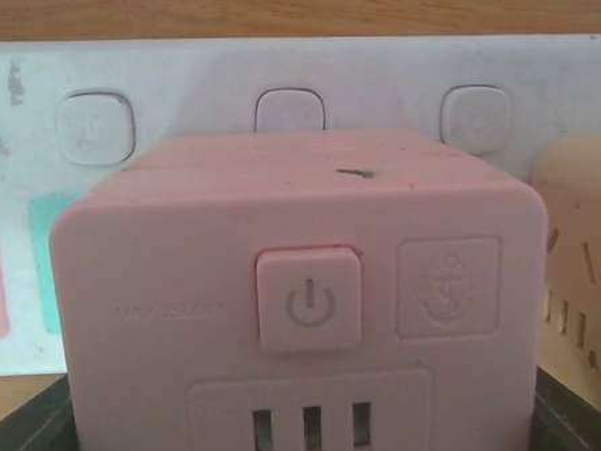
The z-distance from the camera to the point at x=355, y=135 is 10.5 cm.
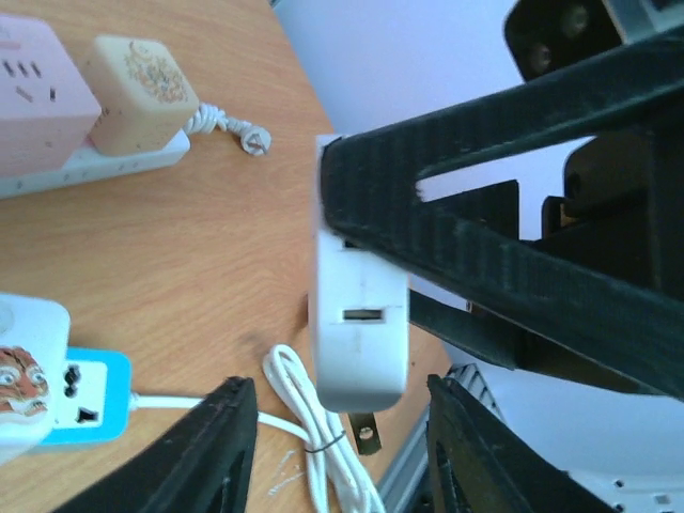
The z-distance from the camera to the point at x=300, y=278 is 44.7 cm.
